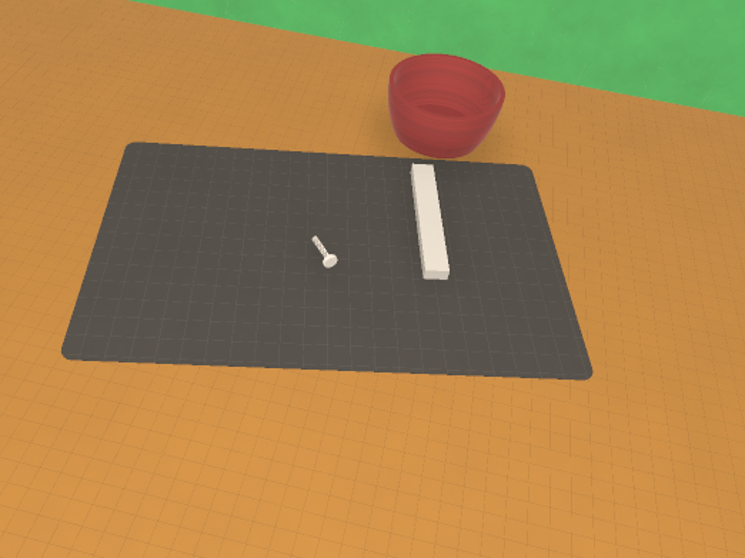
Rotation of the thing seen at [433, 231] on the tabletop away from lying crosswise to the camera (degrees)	88 deg
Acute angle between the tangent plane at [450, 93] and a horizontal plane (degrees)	73 deg
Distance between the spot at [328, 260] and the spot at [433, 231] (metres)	0.098 m
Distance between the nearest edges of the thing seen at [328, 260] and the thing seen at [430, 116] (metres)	0.156 m
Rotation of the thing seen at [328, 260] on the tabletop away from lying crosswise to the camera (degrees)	60 deg
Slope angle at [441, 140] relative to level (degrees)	78 deg
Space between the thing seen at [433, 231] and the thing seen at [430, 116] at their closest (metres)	0.019 m
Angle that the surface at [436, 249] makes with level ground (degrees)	0 deg
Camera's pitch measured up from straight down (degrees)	42 deg
